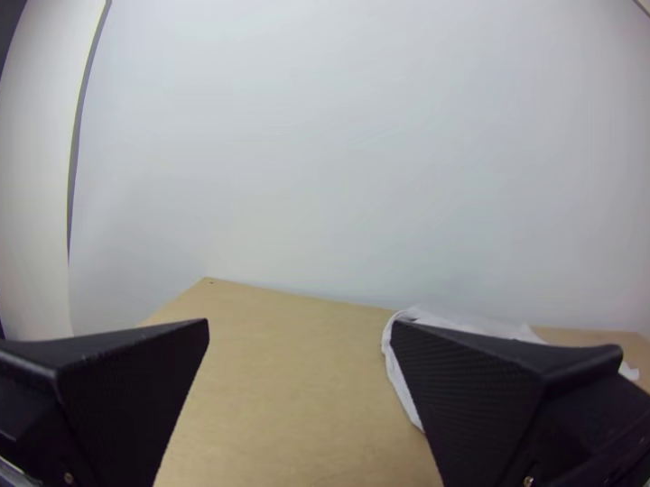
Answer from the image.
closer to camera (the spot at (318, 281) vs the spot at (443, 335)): The spot at (443, 335)
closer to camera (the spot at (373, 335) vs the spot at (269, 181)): The spot at (373, 335)
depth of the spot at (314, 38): 497 mm
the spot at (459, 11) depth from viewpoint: 472 mm
